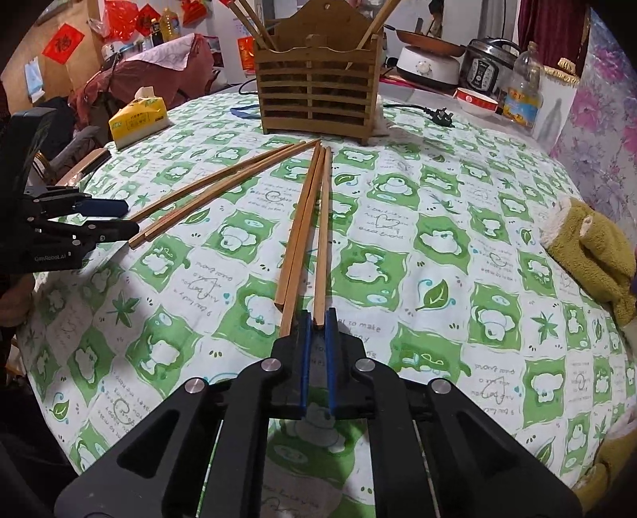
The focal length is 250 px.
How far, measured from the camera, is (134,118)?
11.89 inches

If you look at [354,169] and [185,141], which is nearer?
[354,169]

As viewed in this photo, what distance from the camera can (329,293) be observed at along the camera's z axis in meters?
0.138

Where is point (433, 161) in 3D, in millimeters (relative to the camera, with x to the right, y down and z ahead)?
(130, -106, 242)

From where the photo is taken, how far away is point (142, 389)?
0.301 feet

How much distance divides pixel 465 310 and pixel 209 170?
0.261m

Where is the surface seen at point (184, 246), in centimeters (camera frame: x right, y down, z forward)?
(-9.9, -0.7, 16.2)

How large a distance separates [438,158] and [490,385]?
245 mm

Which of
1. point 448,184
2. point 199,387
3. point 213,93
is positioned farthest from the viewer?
point 213,93

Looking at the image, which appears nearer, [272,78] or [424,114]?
[272,78]

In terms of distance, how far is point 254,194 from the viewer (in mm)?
201

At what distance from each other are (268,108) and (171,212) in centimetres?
18.6

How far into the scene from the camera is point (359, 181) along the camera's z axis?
210mm

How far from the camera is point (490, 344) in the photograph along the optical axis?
0.111 meters

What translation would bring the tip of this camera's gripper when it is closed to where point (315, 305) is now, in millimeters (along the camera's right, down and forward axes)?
(-3, -9, 2)

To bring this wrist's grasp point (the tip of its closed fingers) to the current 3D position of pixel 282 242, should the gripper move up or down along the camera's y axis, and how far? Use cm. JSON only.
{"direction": "up", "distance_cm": 4.5}

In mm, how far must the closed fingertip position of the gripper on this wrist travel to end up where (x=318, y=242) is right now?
55

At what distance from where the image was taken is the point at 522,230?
0.173 metres

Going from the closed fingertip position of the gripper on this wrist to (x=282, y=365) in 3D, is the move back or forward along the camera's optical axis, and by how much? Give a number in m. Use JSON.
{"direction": "back", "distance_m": 0.053}

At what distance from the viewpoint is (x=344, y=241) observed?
16.3 centimetres

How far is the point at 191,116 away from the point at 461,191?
487 millimetres

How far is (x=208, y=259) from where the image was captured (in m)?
0.155

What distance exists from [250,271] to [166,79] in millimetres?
1836

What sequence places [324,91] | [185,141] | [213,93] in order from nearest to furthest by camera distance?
1. [324,91]
2. [185,141]
3. [213,93]

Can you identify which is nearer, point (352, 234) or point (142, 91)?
point (352, 234)

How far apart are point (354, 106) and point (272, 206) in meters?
0.162

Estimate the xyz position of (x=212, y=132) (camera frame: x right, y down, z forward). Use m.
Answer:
(-0.156, -0.180, 0.305)
